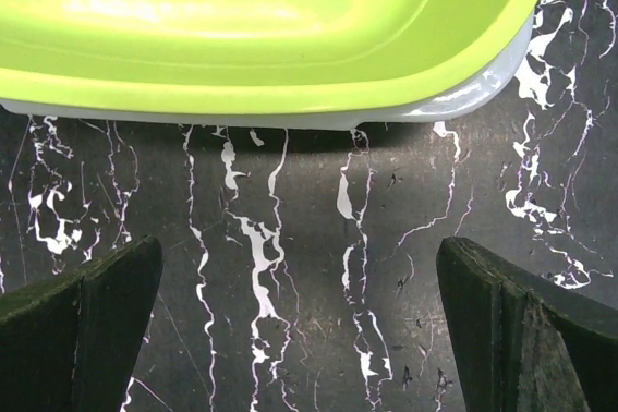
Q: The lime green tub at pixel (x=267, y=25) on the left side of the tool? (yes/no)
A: Yes.
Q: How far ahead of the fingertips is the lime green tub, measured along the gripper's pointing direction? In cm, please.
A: 11.2
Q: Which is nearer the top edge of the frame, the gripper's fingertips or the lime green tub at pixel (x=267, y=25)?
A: The lime green tub at pixel (x=267, y=25).
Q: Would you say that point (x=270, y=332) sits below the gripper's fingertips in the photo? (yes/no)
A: Yes.
